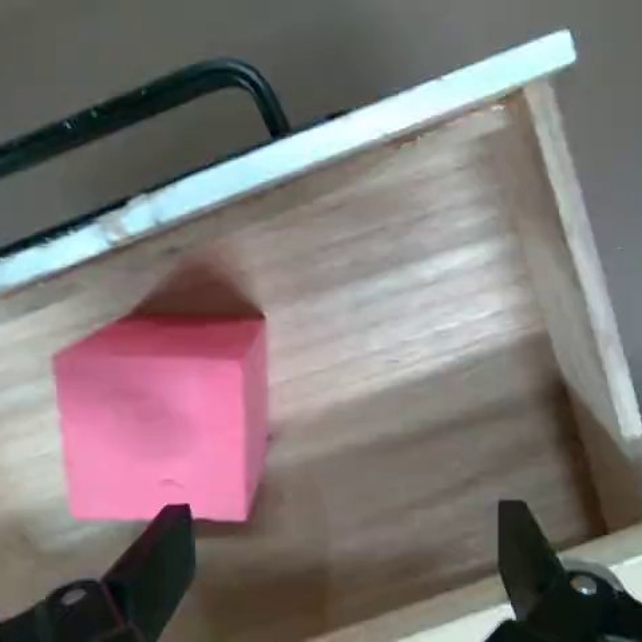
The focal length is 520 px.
From the jaws, how far left or right is the red bag @ (165, 416), in mm? A rough figure will do.
left by 60 mm

What's the along-axis gap between the gripper tips and the red bag @ (165, 416), in mm? A rough figure will do.
12 mm

Q: Based on the wrist camera image, which vertical direction must the end effector shift to point directly at the red bag @ (165, 416)?
up

